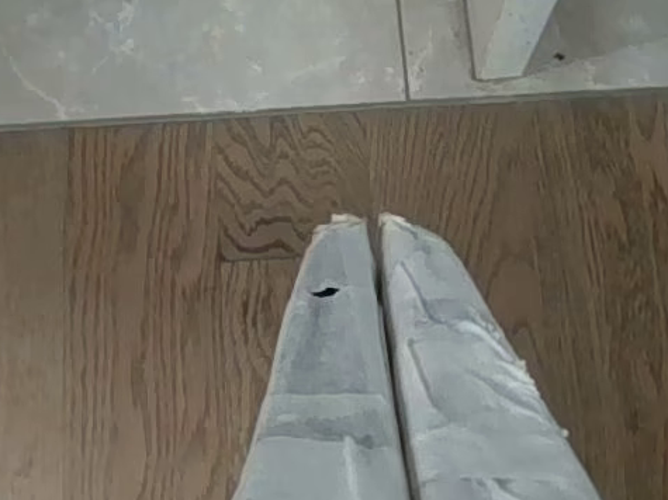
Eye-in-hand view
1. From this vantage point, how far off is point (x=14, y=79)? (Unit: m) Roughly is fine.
0.80 m
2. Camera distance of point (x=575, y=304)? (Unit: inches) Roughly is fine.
30 in
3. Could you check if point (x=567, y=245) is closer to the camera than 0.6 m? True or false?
false
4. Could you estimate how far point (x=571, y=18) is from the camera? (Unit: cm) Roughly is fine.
83 cm
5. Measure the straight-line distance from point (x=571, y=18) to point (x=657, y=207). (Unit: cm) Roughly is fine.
19 cm
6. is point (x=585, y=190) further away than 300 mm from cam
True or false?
true
